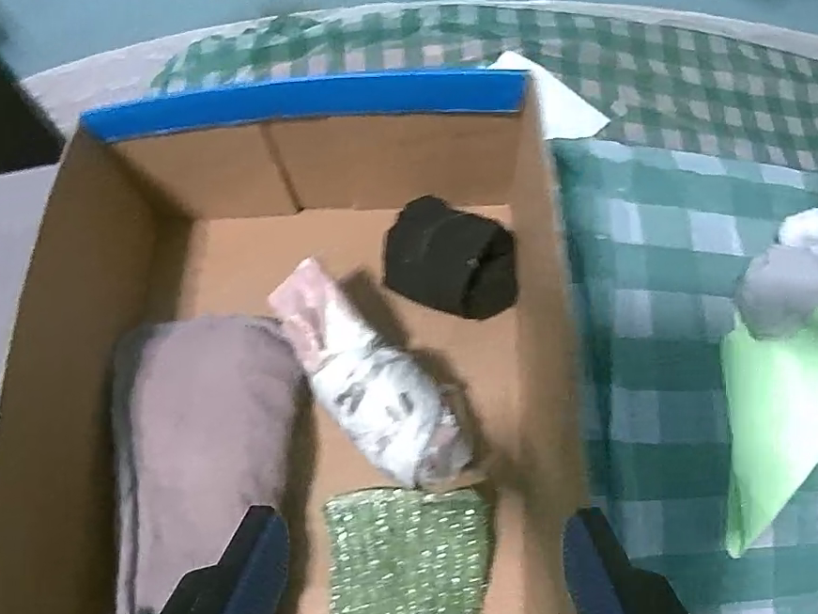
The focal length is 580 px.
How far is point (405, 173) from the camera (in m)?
0.300
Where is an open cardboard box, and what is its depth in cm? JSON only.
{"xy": [79, 335], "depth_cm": 25.2}
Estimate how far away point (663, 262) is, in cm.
31.9
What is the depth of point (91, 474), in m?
0.257
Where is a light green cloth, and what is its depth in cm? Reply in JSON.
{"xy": [791, 411], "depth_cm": 27.9}
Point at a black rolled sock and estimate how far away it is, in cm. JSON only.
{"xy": [448, 256], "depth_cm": 26.8}
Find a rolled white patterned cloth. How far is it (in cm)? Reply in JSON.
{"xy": [379, 391], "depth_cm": 24.8}
